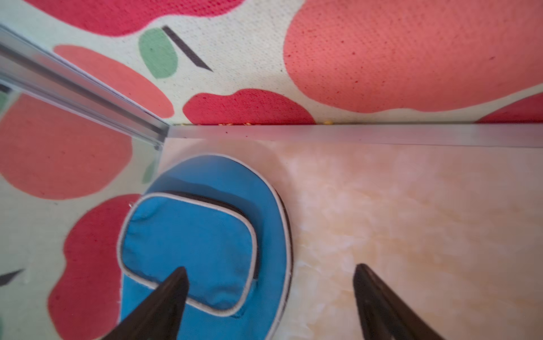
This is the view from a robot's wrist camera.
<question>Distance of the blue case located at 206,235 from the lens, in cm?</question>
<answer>Roughly 17.4 centimeters</answer>
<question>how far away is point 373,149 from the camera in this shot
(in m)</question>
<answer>Roughly 0.185 meters</answer>
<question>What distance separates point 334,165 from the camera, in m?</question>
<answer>Roughly 0.194 meters</answer>
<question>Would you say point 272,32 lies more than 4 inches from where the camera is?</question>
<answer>Yes</answer>
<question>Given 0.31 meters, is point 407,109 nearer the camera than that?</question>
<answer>Yes</answer>
